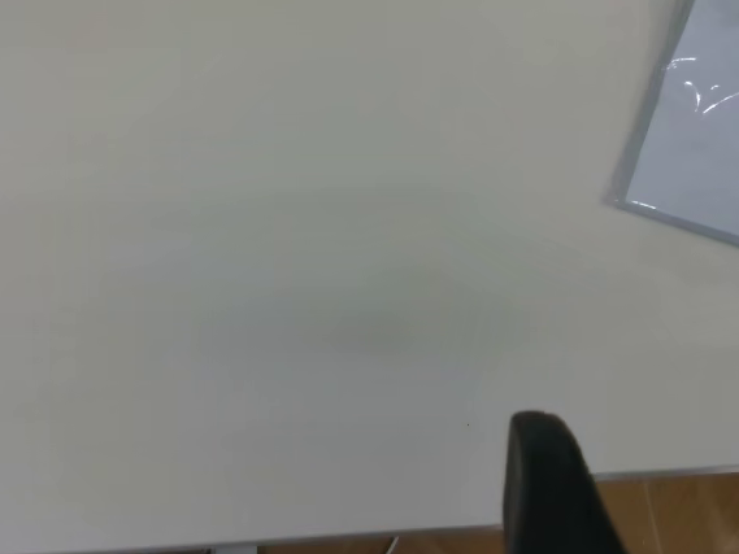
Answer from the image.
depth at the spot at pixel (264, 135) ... 0.574m
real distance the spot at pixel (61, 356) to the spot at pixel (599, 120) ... 0.400m
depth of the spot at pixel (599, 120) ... 0.576m
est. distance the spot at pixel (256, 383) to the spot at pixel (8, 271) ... 0.184m
